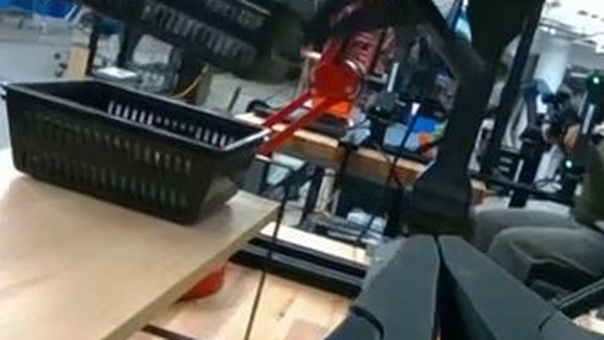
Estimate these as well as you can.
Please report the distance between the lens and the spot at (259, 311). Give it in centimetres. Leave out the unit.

62.4

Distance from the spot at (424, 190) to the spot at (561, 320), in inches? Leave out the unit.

23.8

